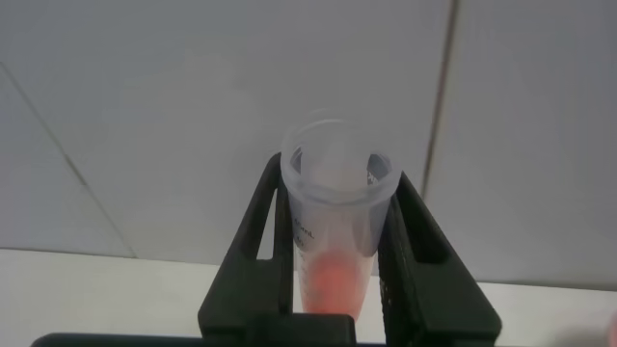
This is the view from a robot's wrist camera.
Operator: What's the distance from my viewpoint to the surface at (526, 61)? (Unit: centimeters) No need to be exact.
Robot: 23 cm.
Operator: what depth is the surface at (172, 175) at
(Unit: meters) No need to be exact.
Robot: 0.36 m.
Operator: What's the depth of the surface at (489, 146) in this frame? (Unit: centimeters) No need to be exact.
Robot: 28 cm.
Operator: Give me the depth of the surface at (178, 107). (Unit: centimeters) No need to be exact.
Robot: 30 cm.
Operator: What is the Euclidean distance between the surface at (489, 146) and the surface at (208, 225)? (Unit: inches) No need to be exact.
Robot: 13 in.
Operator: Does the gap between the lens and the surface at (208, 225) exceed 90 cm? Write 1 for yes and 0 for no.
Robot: 0
